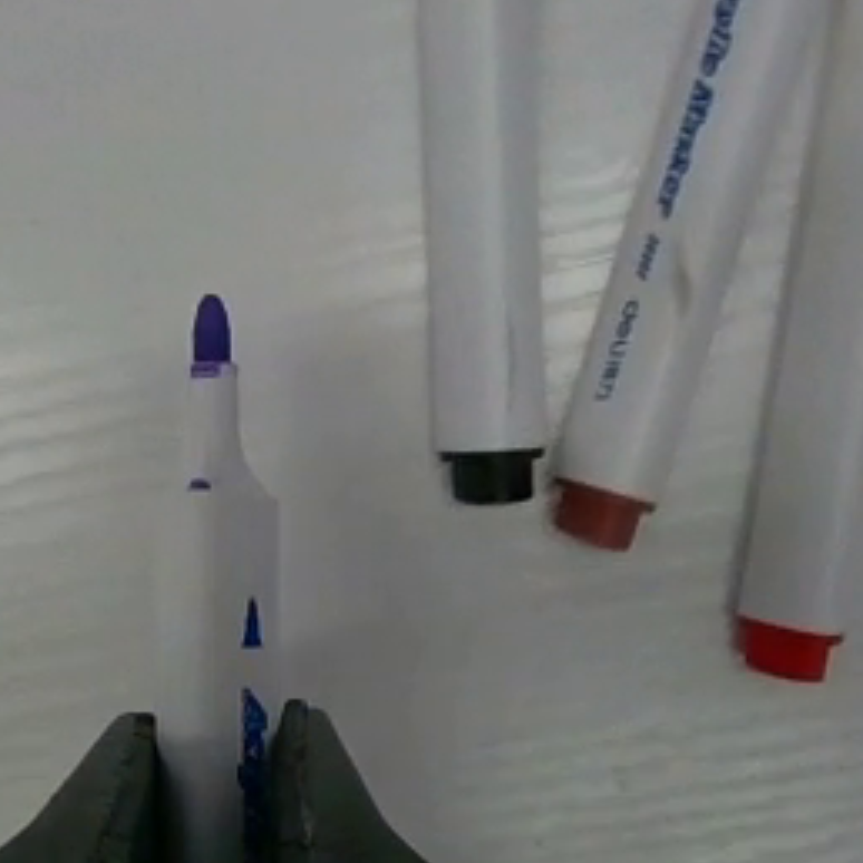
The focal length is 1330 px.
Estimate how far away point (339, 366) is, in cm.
16.8
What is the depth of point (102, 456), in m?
0.17
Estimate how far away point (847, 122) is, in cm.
15.9
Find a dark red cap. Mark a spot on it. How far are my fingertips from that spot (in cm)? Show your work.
Where the fingertips would meet: pixel (223, 746), depth ≈ 14.9 cm
Dark red cap: pixel (781, 650), depth ≈ 16.5 cm
Forward = object depth - fingertip depth = 16.5 - 14.9 = 1.6 cm
Right of the fingertips ≈ 6.9 cm
Down from the fingertips ≈ -1.0 cm
Total distance = √(forward² + right² + down²) = √(1.6² + 6.9² + (-1.0)²) = 7.2 cm
